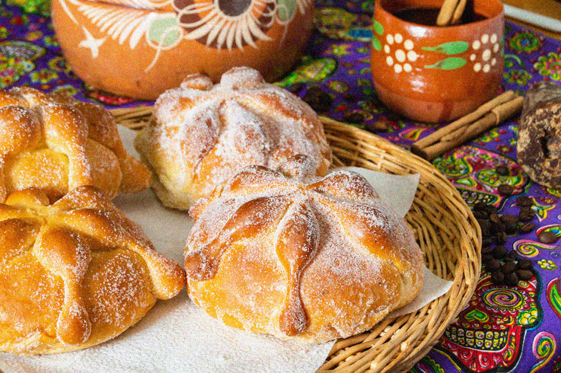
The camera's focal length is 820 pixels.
how wide the sugar-dusted bread seen at [299, 254] is? In inches, please. No need to be exact. Number only. Answer: 4
what is distance between the cinnamon stick seen at [469, 130] and the sugar-dusted bread seen at [299, 254]
In inches, please. No need to be exact. Number only. Answer: 8
depth from camera for the cinnamon stick seen at [469, 130]
In inches, please. No need to be exact. Number only. Answer: 21
